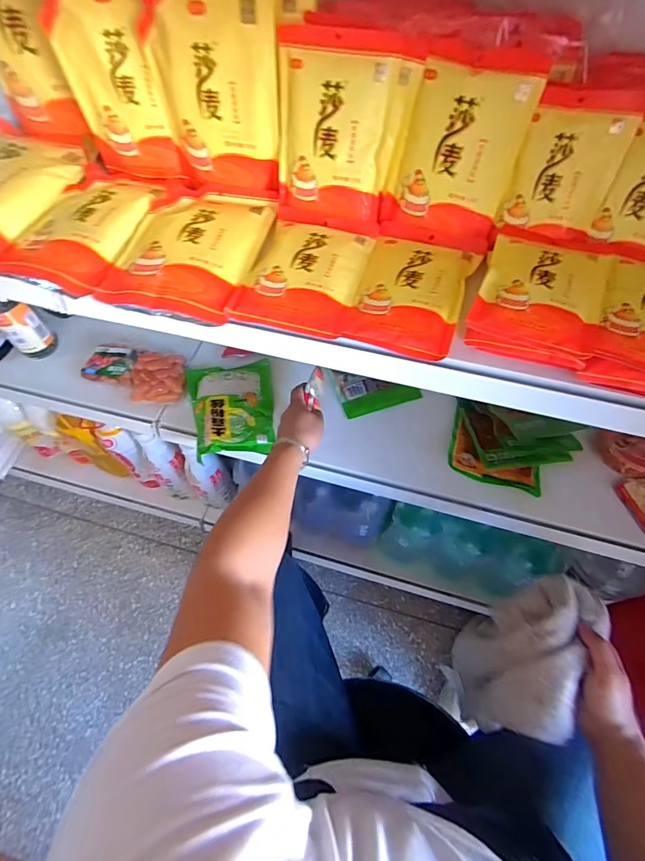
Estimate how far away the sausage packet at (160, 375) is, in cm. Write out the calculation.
Edges: (129, 378), (185, 378)
Actual span ≈ 9.8 cm
Span in the image = 185 − 129 = 56 px
Focal length ≈ 420 px
Depth = focal length × actual span ÷ span in the image = 420 × 9.8 ÷ 56 = 73.5 cm
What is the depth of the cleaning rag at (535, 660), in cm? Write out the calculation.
Edges: (555, 575), (494, 731)
Actual span ≈ 21.8 cm
Span in the image = √((555 − 494)² + (731 − 575)²) = 168 px
Depth = focal length × actual span ÷ span in the image = 420 × 21.8 ÷ 168 = 54.5 cm
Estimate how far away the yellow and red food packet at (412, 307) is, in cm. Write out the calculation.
Edges: (438, 246), (398, 355)
Actual span ≈ 11.8 cm
Span in the image = √((438 − 398)² + (355 − 246)²) = 116 px
Depth = focal length × actual span ÷ span in the image = 420 × 11.8 ÷ 116 = 42.7 cm
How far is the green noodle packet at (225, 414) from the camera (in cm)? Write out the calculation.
Edges: (263, 358), (262, 455)
Actual span ≈ 16.2 cm
Span in the image = √((263 − 262)² + (455 − 358)²) = 97 px
Depth = focal length × actual span ÷ span in the image = 420 × 16.2 ÷ 97 = 70.1 cm
